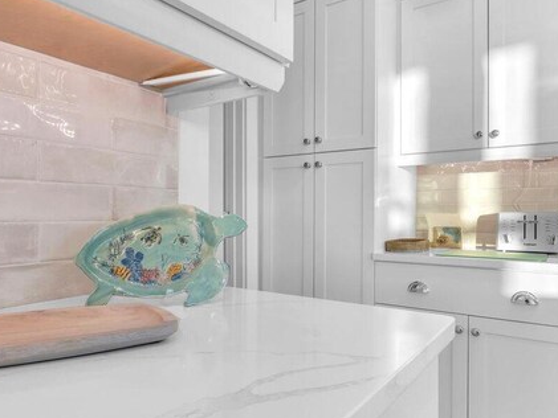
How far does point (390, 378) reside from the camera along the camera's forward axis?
1.52 feet

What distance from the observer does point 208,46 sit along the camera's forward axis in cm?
66

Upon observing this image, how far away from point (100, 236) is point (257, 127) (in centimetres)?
186

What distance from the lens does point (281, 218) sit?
240 centimetres

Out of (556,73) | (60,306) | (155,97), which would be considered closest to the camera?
(60,306)

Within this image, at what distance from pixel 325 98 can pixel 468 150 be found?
75 centimetres

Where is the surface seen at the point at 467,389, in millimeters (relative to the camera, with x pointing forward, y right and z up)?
(1852, 808, -782)

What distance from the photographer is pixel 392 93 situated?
89.3 inches

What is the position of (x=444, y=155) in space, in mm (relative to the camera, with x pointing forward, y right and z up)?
(2153, 815, 263)

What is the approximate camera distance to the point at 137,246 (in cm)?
76

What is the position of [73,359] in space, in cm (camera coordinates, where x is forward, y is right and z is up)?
(51, -25, -19)

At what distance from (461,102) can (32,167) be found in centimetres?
193

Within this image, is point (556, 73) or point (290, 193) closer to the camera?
point (556, 73)

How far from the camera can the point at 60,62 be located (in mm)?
859

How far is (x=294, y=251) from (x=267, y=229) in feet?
0.71

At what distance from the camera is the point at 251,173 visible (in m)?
2.20

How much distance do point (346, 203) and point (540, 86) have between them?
3.20 ft

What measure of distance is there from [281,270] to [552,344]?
1.27 meters

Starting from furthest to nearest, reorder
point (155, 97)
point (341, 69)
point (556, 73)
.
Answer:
point (341, 69)
point (556, 73)
point (155, 97)

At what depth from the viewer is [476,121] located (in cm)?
207

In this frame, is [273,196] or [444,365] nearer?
[444,365]

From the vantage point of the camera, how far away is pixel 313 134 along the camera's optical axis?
7.62 feet

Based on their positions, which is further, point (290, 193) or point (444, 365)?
point (290, 193)
